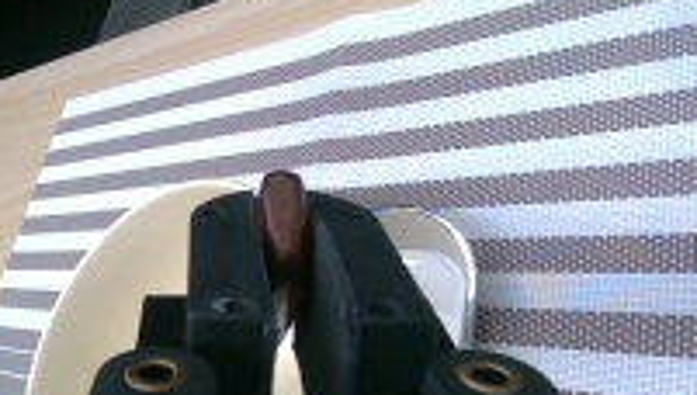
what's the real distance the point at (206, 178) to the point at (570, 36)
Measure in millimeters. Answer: 165 millimeters.
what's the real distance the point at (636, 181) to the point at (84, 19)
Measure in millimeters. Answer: 1291 millimeters.
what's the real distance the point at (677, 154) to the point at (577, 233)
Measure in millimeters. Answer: 34 millimeters.
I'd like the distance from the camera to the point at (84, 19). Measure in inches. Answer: 53.0 inches.
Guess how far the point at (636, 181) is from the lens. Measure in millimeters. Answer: 236 millimeters.
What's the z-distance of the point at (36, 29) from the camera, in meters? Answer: 1.267 meters.
